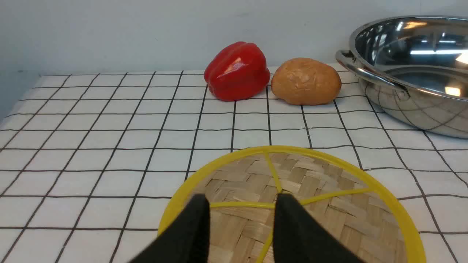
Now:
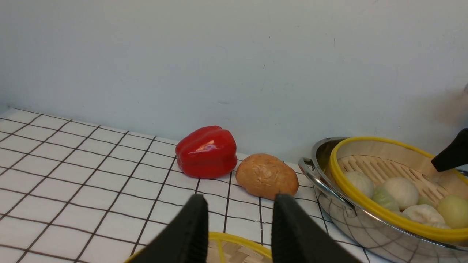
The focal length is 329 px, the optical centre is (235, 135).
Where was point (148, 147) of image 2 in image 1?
[178, 82]
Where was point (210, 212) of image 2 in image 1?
[253, 130]
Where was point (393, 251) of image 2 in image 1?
[458, 126]
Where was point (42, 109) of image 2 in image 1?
[69, 69]
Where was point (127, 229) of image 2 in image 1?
[175, 160]
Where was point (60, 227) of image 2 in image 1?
[113, 171]
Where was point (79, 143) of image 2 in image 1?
[112, 93]
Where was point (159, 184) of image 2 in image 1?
[196, 114]
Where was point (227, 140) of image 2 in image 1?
[254, 54]
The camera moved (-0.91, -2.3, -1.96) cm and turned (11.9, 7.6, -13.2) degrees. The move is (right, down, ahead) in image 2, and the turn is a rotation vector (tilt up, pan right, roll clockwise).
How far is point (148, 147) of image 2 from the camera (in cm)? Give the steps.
Match in image 1: (178, 82)
Lens distortion: small
With the camera's turn undone = (178, 82) rotated by (-11.9, -7.6, 13.2) degrees = (139, 133)
Parallax in y = 133 - 147 = -14 px
Pixels from centre = 133 - 135 = -2 px
Depth = (focal length * move down - pixels from centre * move ahead) / parallax = (329 * (-2.3) - (-2) * (-1.96)) / (-14) = (-756.7 - 3.92) / (-14) = -760.62 / (-14) = 54.3 cm
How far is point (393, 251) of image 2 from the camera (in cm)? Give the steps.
Match in image 1: (458, 126)
Lens distortion: small
With the camera's turn undone = (458, 126) rotated by (-11.9, -7.6, 13.2) degrees = (394, 237)
Parallax in y = 237 - 251 = -14 px
Pixels from centre = 237 - 135 = 102 px
Depth = (focal length * move down - pixels from centre * move ahead) / parallax = (329 * (-2.3) - 102 * (-1.96)) / (-14) = (-756.7 - (-199.92)) / (-14) = -556.78 / (-14) = 39.8 cm
